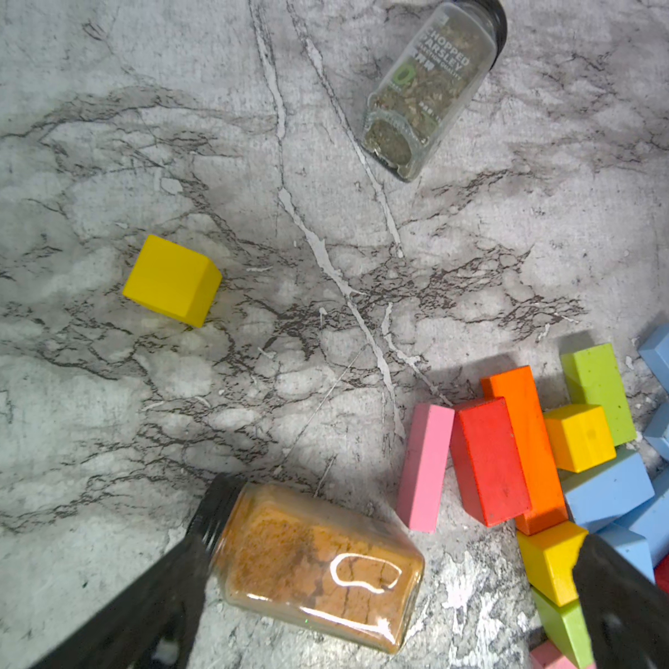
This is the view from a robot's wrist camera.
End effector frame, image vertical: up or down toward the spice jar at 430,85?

Up

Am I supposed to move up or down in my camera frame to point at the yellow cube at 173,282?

Up

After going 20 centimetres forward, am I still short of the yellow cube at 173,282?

No

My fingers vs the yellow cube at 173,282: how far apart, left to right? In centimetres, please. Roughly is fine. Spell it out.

Left ten centimetres

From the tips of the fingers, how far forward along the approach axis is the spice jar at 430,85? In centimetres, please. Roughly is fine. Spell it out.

Eighteen centimetres

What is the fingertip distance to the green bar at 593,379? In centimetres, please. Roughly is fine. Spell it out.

Nineteen centimetres

